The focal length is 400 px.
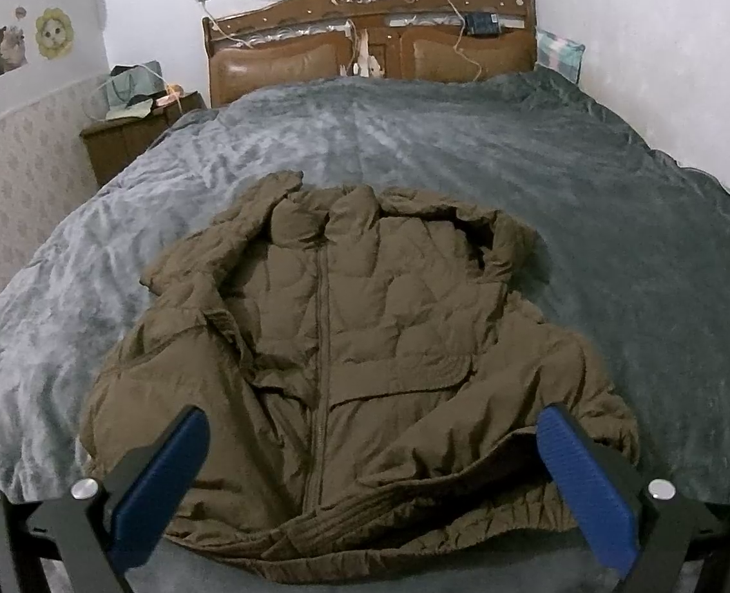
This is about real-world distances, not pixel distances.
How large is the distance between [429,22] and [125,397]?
2.216m

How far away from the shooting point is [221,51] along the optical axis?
181.6 centimetres

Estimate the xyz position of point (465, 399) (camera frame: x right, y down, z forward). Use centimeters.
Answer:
(7.4, 7.6, 28.2)

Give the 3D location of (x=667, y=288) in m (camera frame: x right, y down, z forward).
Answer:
(0.489, -0.011, 0.512)

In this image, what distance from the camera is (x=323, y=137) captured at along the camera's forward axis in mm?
1218

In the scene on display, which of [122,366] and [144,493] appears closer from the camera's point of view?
[144,493]

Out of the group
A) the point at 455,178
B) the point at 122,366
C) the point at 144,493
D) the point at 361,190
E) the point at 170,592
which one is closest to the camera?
the point at 144,493

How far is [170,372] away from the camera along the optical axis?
1.095ft

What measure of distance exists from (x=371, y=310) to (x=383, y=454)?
24.1 centimetres

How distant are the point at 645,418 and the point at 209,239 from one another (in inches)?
25.96

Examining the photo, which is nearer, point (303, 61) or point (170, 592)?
point (170, 592)

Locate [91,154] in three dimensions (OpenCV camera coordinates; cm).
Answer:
(-160.5, -82.8, 183.4)

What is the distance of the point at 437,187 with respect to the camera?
84.9 centimetres

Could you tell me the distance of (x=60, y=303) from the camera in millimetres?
585

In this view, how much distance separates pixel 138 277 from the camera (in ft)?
2.099

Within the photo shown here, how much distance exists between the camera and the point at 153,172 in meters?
1.128

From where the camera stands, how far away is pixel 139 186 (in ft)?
3.320

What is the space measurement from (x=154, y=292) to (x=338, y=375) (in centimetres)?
35.6

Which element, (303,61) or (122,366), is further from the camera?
(303,61)

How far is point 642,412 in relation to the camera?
0.359 metres

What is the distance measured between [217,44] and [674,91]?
2197 millimetres

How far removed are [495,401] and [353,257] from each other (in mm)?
358

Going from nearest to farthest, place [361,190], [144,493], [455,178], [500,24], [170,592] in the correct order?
[144,493]
[170,592]
[361,190]
[455,178]
[500,24]
